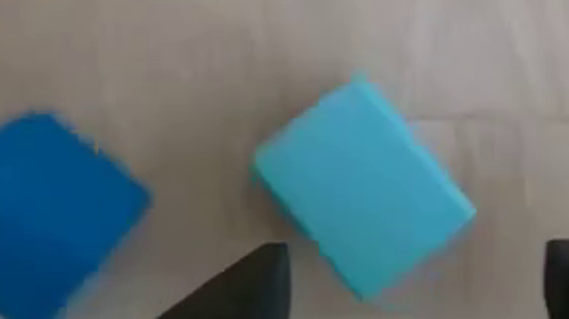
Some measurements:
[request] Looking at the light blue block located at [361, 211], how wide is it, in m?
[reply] Somewhere near 0.038 m.
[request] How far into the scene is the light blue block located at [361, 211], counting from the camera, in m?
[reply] Roughly 0.126 m from the viewpoint.
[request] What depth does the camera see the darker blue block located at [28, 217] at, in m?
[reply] It's roughly 0.118 m from the lens.
